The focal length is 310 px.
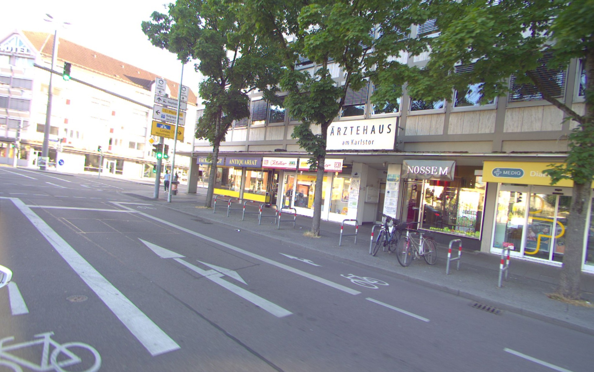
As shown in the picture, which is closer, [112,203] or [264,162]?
[112,203]

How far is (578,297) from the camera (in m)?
6.05

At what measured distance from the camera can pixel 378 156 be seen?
11.9m

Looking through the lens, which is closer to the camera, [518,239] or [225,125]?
[518,239]

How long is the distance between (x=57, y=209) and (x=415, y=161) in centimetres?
1231

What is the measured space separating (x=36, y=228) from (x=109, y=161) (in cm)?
5654

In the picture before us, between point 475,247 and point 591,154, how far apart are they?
621cm

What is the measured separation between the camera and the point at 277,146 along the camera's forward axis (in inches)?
731

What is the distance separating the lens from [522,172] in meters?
9.05

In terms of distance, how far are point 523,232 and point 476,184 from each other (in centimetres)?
276

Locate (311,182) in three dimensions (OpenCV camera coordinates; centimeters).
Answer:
(69, -63, 1664)

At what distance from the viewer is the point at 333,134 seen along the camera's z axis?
44.6 feet

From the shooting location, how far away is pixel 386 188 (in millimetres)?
16128

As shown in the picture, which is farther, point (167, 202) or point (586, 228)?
point (167, 202)

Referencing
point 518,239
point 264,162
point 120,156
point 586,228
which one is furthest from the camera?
point 120,156

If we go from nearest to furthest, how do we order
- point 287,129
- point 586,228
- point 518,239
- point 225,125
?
point 586,228 → point 518,239 → point 225,125 → point 287,129

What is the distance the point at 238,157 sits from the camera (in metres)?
18.5

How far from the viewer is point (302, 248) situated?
344 inches

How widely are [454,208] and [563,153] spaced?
3.99 m

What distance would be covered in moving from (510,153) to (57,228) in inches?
480

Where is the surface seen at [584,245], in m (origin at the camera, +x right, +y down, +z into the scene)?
(5.73, 0.99, 6.11)

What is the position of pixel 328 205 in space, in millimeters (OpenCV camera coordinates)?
(1560, 577, 15719)

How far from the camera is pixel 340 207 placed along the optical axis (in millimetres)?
15860
